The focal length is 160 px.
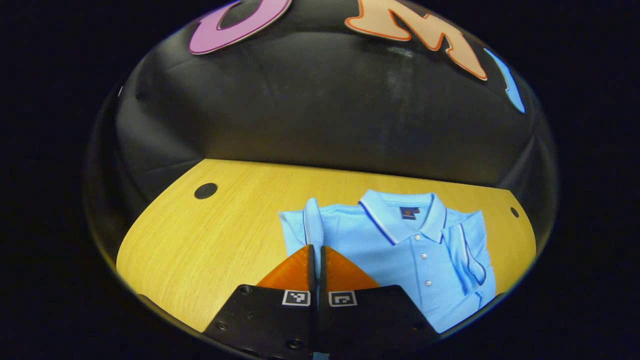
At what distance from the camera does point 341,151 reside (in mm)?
291

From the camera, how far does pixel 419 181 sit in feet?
0.983

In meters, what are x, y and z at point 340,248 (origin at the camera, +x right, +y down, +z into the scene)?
(0.025, 0.091, 0.178)

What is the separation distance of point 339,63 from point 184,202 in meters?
0.377

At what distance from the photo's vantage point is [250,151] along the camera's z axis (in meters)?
0.316

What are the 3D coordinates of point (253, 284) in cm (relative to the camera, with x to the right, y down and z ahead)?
(-7.0, 12.2, 12.5)

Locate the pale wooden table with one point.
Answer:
[210,235]

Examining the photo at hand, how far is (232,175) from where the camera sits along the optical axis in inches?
11.79

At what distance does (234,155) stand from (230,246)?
245mm

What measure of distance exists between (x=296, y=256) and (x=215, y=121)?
327 mm

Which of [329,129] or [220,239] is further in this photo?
[329,129]

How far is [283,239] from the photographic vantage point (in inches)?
7.13

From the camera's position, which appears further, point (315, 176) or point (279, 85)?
point (315, 176)

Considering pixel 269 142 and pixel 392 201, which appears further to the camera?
pixel 269 142

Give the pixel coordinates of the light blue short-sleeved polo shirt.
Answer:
(400, 250)

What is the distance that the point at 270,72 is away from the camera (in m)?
0.189

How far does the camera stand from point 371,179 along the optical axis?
0.997 feet

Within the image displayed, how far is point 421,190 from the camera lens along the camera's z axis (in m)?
0.276

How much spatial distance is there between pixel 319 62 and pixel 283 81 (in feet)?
0.218
